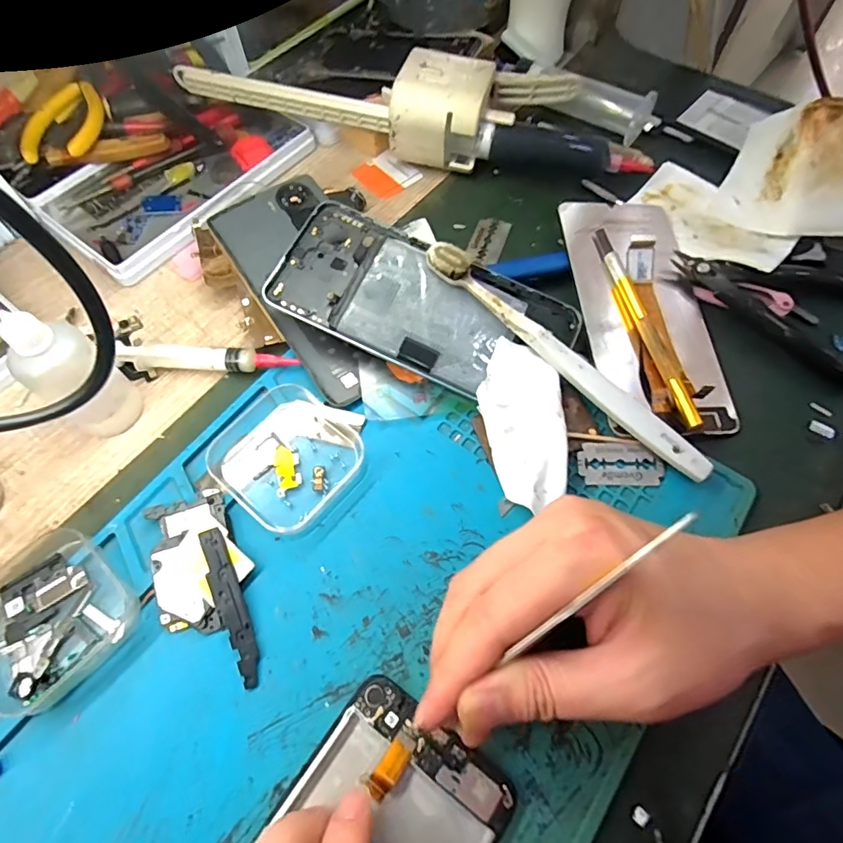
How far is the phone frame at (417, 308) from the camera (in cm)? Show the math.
Edges: (304, 225), (572, 348)
Physical span parallel to the image plane ≈ 16.6 cm
Span in pixels = sqrt((572 - 304)^2 + (348 - 225)^2) = 295 px
Focal length ≈ 510 px
Distance from the camera = focal length * physical span / span in pixels = 510 * 16.6 / 295 = 28.7 cm
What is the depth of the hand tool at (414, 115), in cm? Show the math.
Edges: (171, 70), (641, 152)
Physical span parallel to the image plane ≈ 33.4 cm
Span in pixels = sqrt((641 - 171)^2 + (152 - 70)^2) = 477 px
Distance from the camera = focal length * physical span / span in pixels = 510 * 33.4 / 477 = 35.7 cm
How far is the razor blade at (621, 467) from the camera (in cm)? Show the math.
Edges: (577, 465), (664, 465)
Physical span parallel to the image plane ≈ 4.5 cm
Span in pixels = 664 - 577 = 87 px
Distance from the camera = focal length * physical span / span in pixels = 510 * 4.5 / 87 = 26.4 cm
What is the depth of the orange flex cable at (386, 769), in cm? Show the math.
Edges: (415, 741), (372, 801)
Physical span parallel to the image plane ≈ 2.9 cm
Span in pixels = sqrt((415 - 372)^2 + (801 - 741)^2) = 74 px
Distance from the camera = focal length * physical span / span in pixels = 510 * 2.9 / 74 = 20.0 cm
